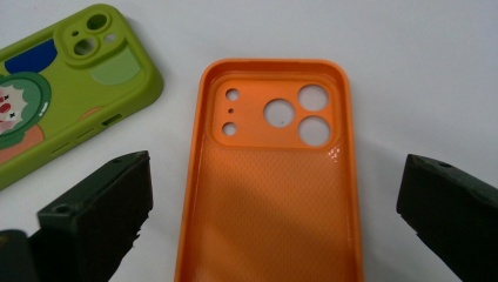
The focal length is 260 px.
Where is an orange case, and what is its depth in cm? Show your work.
Location: (270, 223)
Edge pixels: (189, 170), (355, 170)
Size in the image = 355 − 189 = 166 px
Actual size ≈ 7.7 cm
Depth = focal length × actual size / size in the image = 260 × 7.7 / 166 = 12.1 cm
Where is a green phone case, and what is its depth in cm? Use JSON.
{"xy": [80, 75], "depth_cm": 14.0}
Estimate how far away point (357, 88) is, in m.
0.137
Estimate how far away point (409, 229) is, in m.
0.111
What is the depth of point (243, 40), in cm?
15.4
